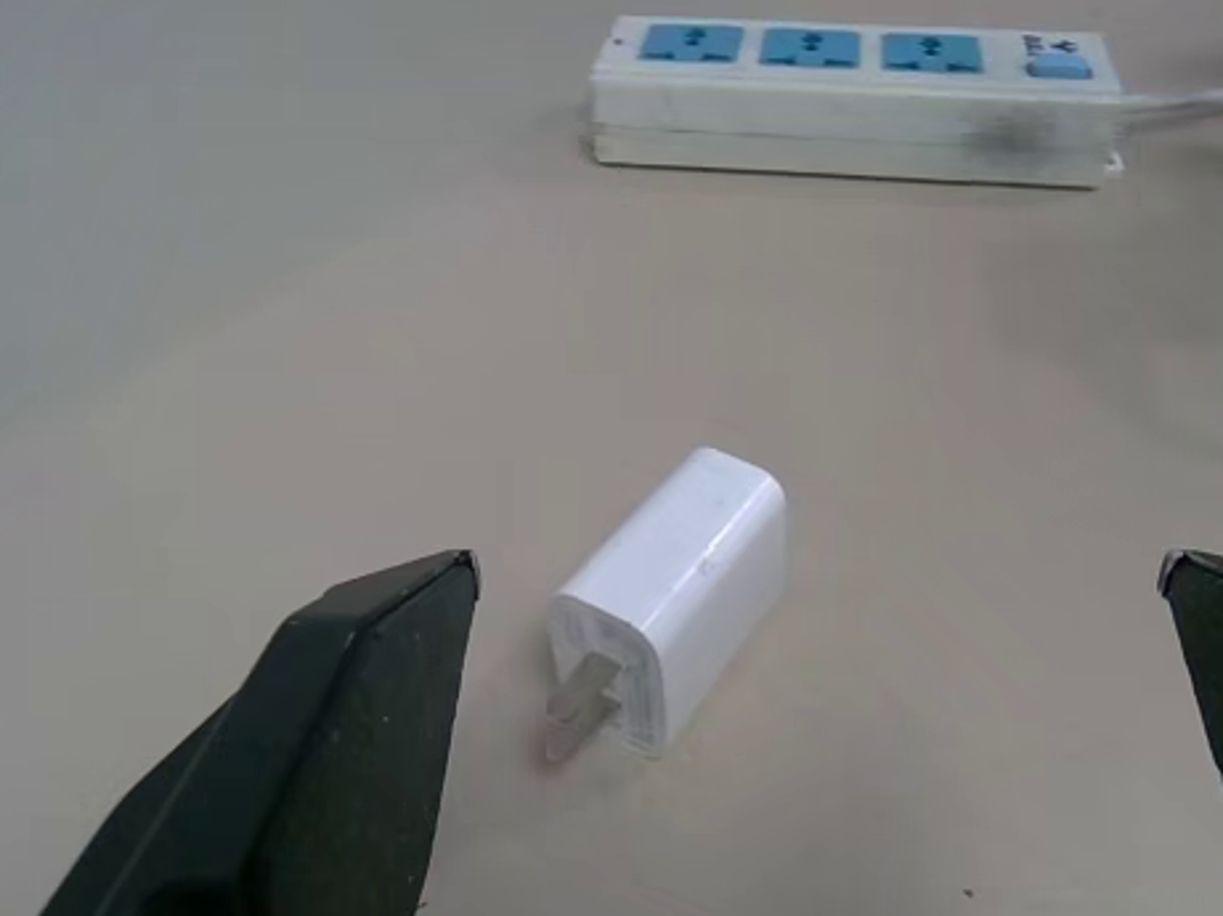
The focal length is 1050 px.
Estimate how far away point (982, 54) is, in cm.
34.8
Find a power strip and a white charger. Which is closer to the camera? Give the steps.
Power strip: pixel (842, 99), depth ≈ 33.6 cm
White charger: pixel (667, 604), depth ≈ 17.9 cm
Depths: 17.9 < 33.6
Closer: white charger
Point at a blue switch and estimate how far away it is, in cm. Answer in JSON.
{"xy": [1049, 65], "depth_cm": 33.4}
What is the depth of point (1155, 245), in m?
0.320
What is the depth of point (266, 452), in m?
0.247
